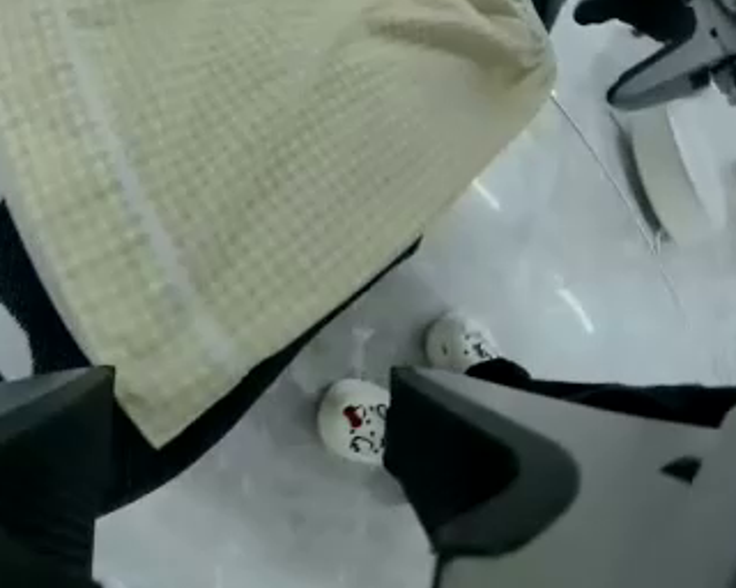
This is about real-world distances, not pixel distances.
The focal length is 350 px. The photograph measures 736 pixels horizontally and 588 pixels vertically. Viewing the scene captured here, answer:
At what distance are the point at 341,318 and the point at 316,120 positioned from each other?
44.6 centimetres

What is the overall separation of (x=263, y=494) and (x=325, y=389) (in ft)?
0.61

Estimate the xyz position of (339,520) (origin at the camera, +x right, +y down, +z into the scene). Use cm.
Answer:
(-2.7, 37.1, 55.3)

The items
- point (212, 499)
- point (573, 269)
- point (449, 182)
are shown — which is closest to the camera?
point (449, 182)

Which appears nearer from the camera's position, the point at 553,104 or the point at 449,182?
the point at 449,182

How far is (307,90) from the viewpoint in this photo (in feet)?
0.42

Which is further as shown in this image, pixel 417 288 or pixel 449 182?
pixel 417 288

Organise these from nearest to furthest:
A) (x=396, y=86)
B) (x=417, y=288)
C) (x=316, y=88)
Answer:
(x=316, y=88) < (x=396, y=86) < (x=417, y=288)

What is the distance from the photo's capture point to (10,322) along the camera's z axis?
0.08m

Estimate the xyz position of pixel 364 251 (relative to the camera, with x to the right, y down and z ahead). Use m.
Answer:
(-0.001, -0.018, 0.150)

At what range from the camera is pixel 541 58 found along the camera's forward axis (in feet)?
0.79

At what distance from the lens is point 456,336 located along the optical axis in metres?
0.60

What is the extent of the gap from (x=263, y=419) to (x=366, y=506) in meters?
0.24

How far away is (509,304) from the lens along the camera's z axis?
0.73 metres

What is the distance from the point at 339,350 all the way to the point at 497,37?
0.46m

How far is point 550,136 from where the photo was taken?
2.866 ft

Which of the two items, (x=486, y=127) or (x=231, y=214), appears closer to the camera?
(x=231, y=214)

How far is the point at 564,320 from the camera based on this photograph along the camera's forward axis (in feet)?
2.67

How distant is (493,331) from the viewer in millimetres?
706

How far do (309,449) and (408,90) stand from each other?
0.52m

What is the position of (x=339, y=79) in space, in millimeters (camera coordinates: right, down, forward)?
(-8, -96, 139)

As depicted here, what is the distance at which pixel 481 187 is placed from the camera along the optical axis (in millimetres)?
732

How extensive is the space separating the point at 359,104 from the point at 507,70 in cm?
14.2
